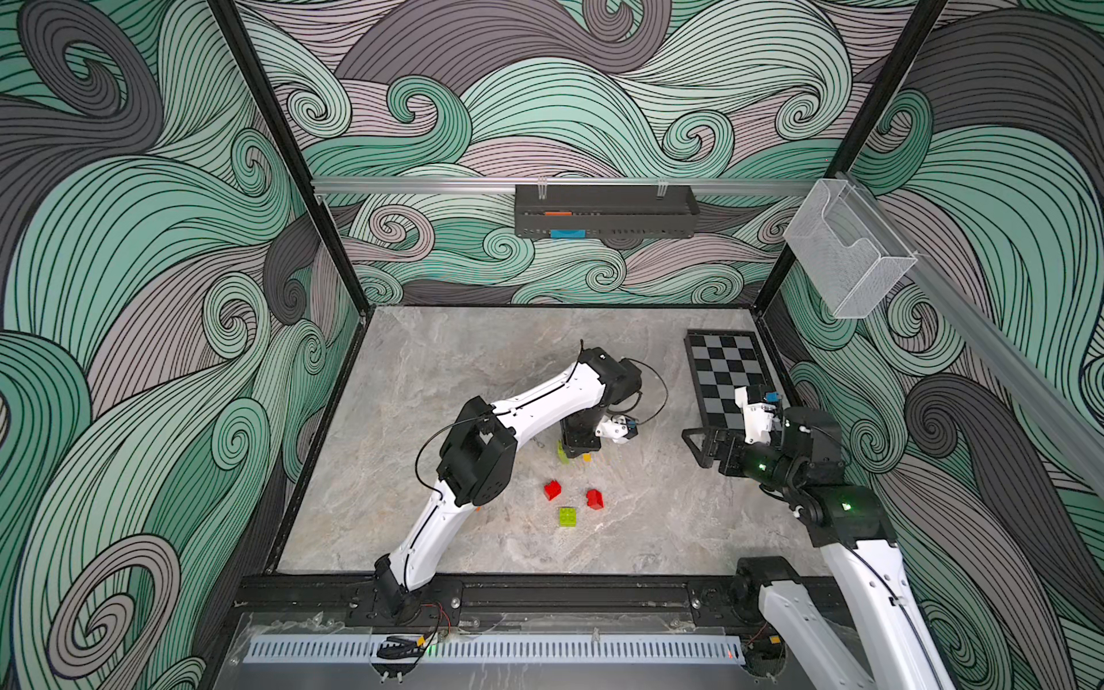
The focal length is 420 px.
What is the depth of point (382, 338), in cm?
116.3
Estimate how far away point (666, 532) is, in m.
0.833
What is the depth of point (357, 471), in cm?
91.5
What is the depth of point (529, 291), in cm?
123.6
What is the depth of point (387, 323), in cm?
119.7
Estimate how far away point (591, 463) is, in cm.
92.5
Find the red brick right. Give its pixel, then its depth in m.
(595, 499), 0.842 m
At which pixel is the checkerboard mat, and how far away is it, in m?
(722, 362), 1.060 m
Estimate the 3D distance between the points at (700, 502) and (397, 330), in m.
0.881
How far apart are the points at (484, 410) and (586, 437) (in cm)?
28.6
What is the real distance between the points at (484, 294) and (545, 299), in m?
0.182
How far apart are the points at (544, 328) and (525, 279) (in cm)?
14.9
